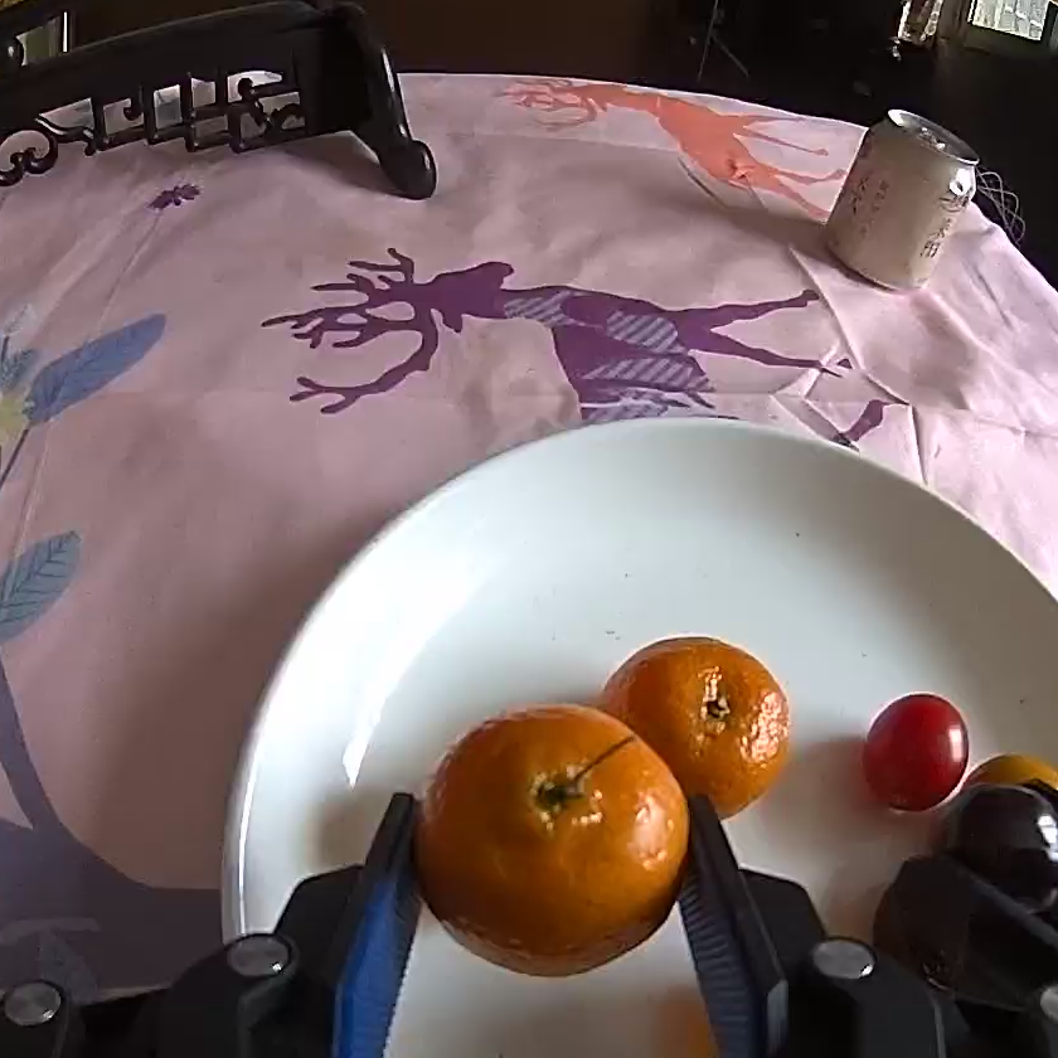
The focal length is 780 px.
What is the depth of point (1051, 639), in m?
0.210
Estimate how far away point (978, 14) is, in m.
1.604
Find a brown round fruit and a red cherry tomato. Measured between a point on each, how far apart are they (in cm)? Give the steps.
Brown round fruit: pixel (549, 847), depth ≈ 9.4 cm
Red cherry tomato: pixel (913, 756), depth ≈ 18.1 cm
Offset across the image ≈ 9.4 cm
Depth offset = 18.1 - 9.4 = 8.7 cm
Total distance = √(offset across the image² + depth offset²) = √(9.4² + 8.7²) = 12.8 cm
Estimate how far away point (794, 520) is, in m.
0.228
